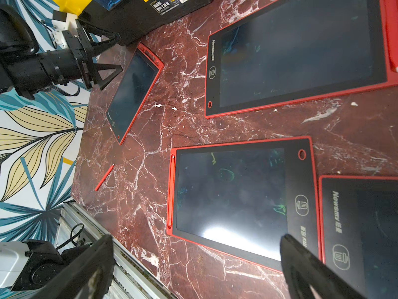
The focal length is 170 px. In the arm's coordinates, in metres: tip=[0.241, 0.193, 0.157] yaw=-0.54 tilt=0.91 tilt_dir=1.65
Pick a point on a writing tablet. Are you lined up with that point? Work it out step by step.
Writing tablet: pixel (132, 95)
Spot straight below the gripper: (265, 215)
Offset right in the image ≈ -0.306 m
Offset up in the image ≈ 0.249 m
Image right, in the arm's axes = (cos(yaw), sin(yaw)) = (cos(-0.54), sin(-0.54)) = (0.858, -0.514)
Image up, in the arm's axes = (-sin(yaw), cos(yaw)) = (0.514, 0.858)
Move = offset right × image right + offset up × image up = -0.306 × (0.858, -0.514) + 0.249 × (0.514, 0.858) = (-0.135, 0.371) m
Target = tip + move = (0.241, 0.193) + (-0.135, 0.371) = (0.106, 0.564) m
Length of the move = √((-0.135)² + 0.371²) = 0.395 m
Lined up (within 0.02 m)? 0.395 ≥ 0.02, so no
